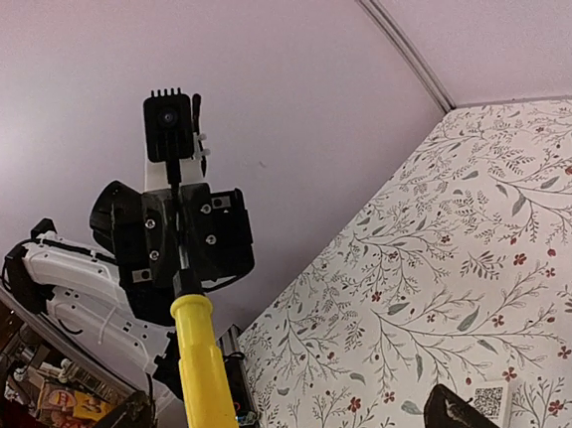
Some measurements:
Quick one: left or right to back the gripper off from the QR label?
left
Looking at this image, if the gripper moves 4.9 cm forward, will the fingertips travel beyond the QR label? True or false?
false
